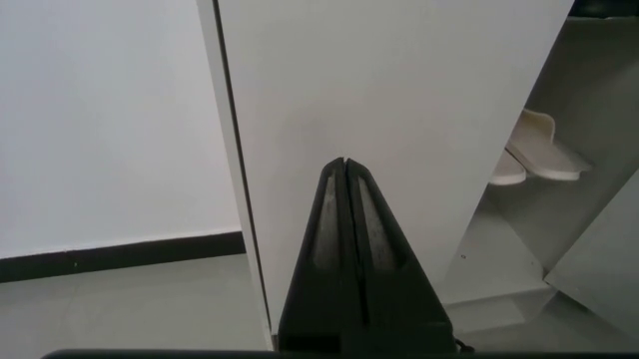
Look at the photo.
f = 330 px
Comparing how far pixel [280, 70] and pixel [415, 207] are from the camera, the nearer is pixel [280, 70].
As the crow flies, pixel [588, 275] to pixel [280, 70] is 0.54 m.
The z-distance from the camera to pixel [276, 224] is 0.28 m.
Pixel [122, 91] sits 0.46 m from the camera.
The range from the camera to pixel [588, 275] is 0.47 m.
Pixel [182, 169] lies at roughly 0.56 m from the camera.
Looking through the camera, pixel [40, 301] is about 0.63 m away.
